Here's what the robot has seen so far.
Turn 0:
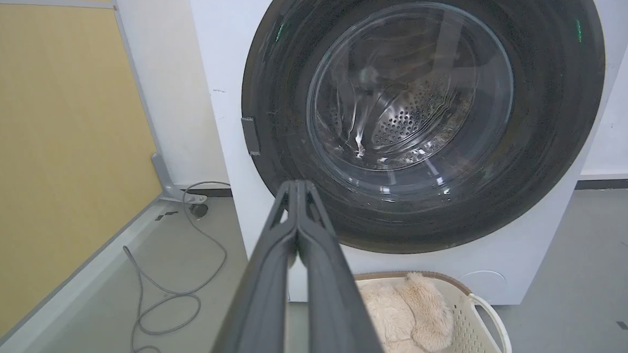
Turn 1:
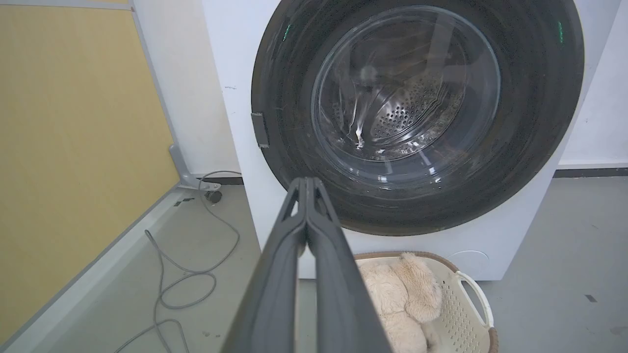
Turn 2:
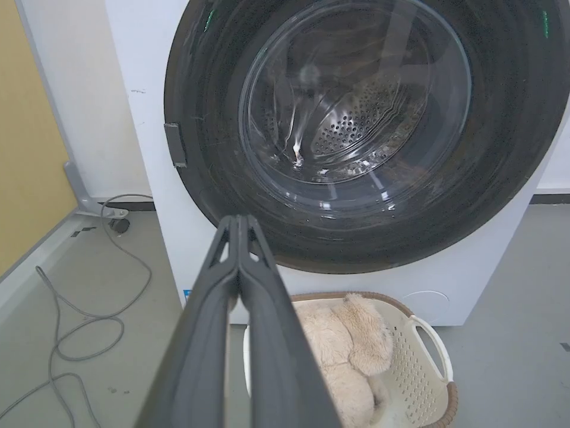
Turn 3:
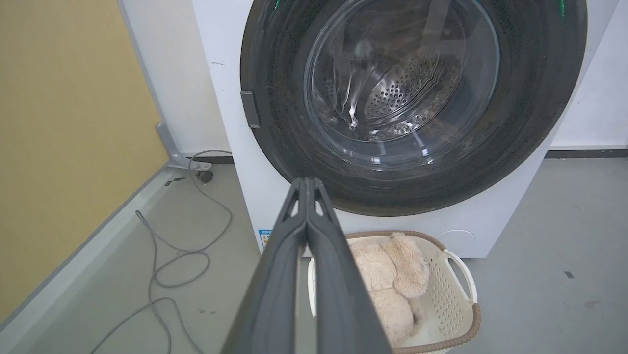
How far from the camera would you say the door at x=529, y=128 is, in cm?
approx. 36.6 cm
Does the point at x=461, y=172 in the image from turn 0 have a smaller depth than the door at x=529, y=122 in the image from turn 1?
nope
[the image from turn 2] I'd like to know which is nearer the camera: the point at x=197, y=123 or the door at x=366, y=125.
the point at x=197, y=123
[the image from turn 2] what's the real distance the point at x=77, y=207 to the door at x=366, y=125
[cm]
approx. 107.1 cm
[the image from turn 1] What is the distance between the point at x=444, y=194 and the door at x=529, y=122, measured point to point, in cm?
approx. 17.2 cm
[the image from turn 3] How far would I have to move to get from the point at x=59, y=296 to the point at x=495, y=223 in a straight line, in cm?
approx. 118.6 cm
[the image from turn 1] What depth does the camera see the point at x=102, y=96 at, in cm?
approx. 73.5 cm
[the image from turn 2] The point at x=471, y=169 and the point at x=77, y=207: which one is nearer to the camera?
the point at x=471, y=169
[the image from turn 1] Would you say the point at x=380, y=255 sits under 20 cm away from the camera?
nope
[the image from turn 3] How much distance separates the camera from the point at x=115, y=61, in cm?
approx. 79.2 cm
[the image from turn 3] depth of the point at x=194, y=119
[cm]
approx. 106.4 cm
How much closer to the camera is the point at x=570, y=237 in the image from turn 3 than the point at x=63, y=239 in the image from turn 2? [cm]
26.7 cm
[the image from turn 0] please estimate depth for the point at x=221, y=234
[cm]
approx. 96.9 cm
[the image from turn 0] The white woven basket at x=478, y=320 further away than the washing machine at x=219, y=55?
yep
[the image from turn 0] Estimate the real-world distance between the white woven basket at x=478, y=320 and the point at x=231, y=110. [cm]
approx. 55.8 cm
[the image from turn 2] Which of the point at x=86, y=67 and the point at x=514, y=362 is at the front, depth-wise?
the point at x=514, y=362
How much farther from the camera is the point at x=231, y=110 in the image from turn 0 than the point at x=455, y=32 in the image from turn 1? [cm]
8.1 cm
